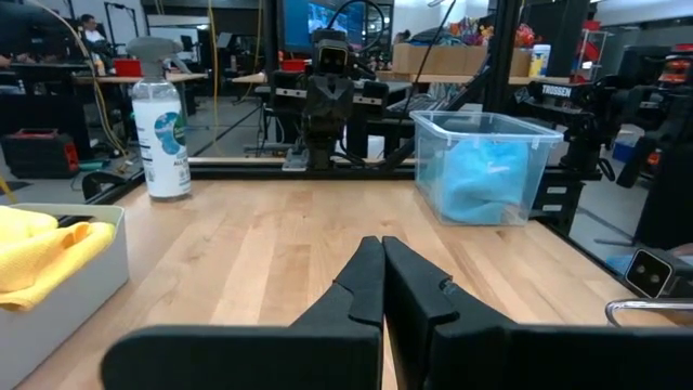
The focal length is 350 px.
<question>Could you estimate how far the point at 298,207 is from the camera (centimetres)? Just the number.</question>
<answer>61.8</answer>
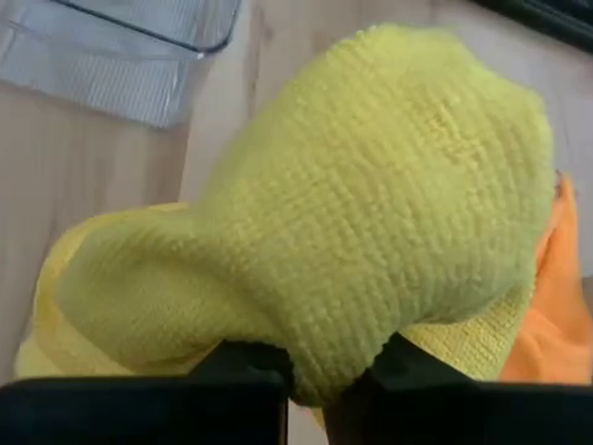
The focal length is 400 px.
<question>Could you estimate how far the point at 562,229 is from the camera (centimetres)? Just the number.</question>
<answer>37.8</answer>
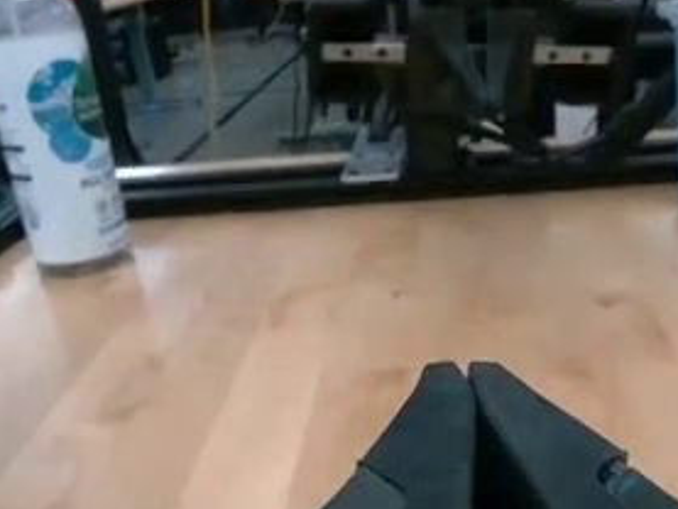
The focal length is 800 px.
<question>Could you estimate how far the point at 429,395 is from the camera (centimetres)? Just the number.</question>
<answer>9.4</answer>
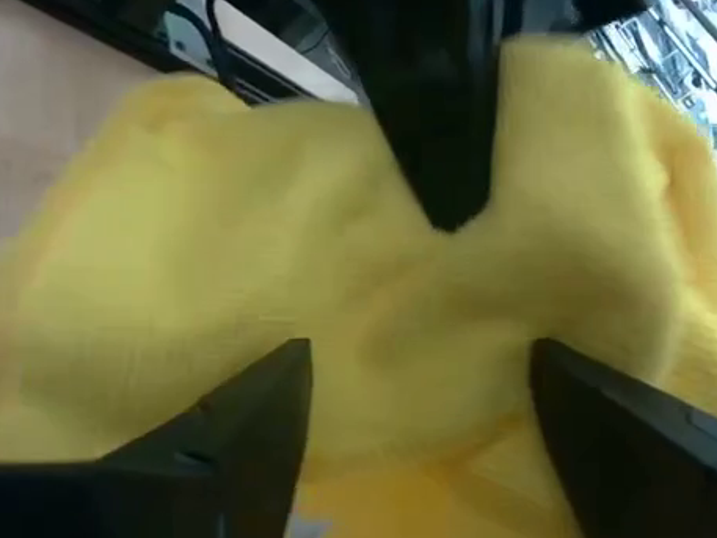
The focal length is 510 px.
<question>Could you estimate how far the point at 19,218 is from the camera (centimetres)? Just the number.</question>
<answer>26.3</answer>
